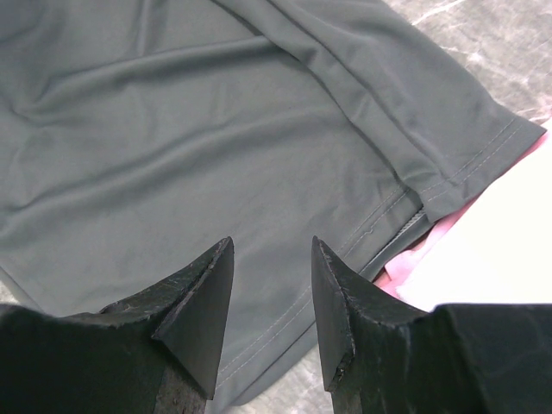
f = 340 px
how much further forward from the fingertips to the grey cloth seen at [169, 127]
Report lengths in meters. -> The grey cloth seen at [169, 127] is 0.125m ahead.
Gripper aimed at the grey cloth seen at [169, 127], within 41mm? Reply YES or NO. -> NO
